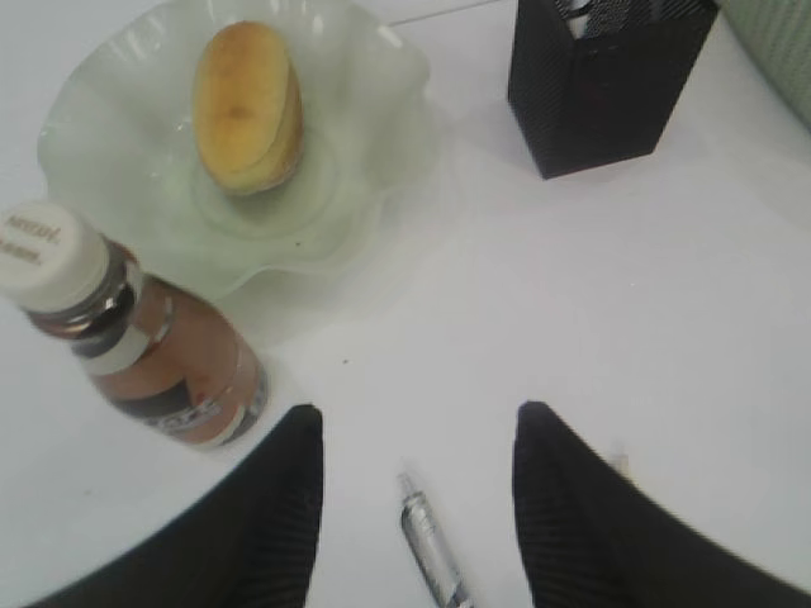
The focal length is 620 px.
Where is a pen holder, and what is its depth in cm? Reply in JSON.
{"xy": [592, 94], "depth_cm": 31.9}
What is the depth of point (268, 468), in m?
0.091
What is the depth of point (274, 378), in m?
0.332
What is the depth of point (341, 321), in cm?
34.4
